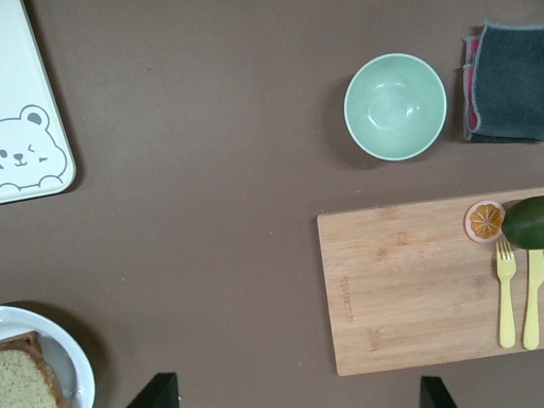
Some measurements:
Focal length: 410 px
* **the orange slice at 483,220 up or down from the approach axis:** Up.
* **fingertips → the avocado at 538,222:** 428mm.
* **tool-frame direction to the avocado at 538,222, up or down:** Up.
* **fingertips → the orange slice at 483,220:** 446mm.
